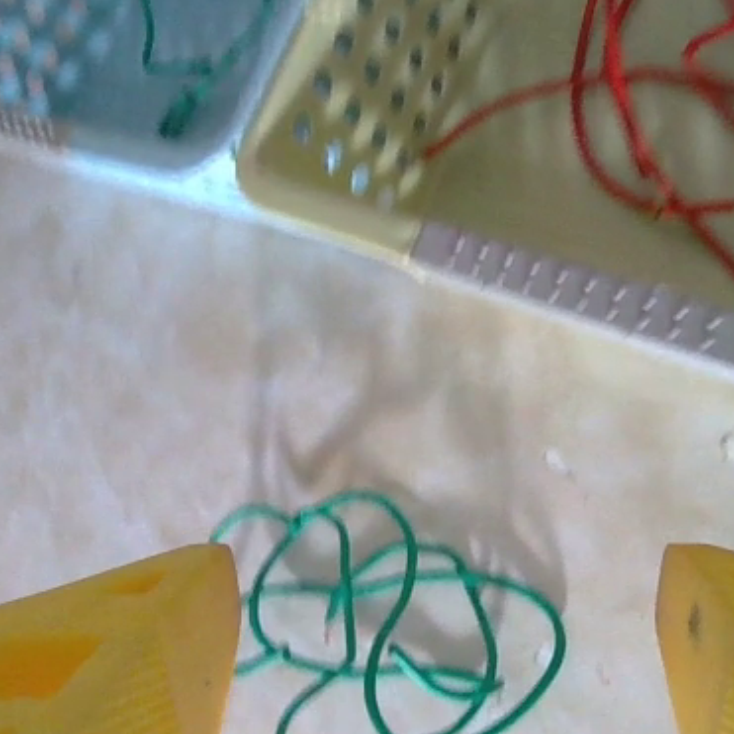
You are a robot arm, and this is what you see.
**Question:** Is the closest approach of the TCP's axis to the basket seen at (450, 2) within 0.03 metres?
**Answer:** Nope.

